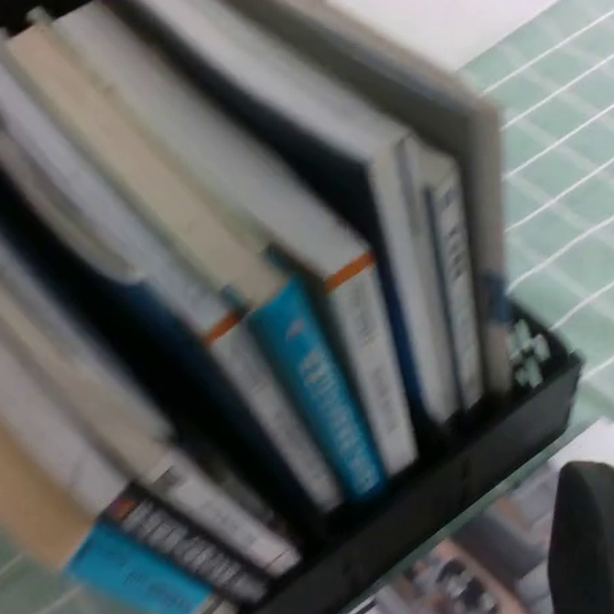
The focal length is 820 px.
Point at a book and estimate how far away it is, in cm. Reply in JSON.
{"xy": [272, 298], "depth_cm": 25.2}
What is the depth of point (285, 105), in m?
0.252
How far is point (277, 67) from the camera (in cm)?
26.3
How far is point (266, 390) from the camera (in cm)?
29.3
